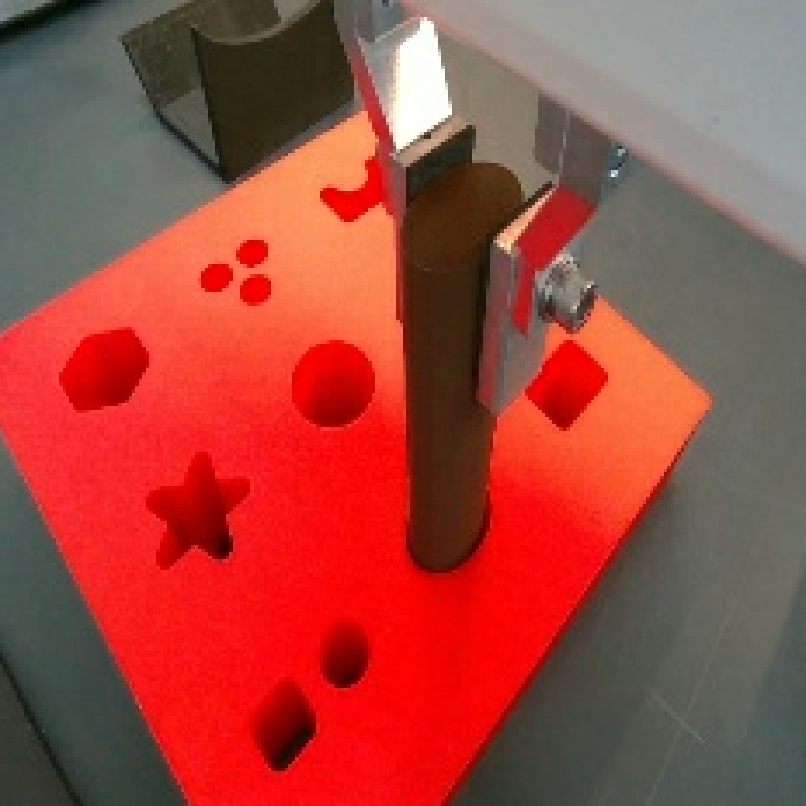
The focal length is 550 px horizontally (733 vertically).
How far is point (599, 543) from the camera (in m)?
0.203
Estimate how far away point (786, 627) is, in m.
0.247
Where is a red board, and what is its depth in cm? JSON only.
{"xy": [206, 429], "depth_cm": 21.3}
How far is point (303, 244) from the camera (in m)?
0.261
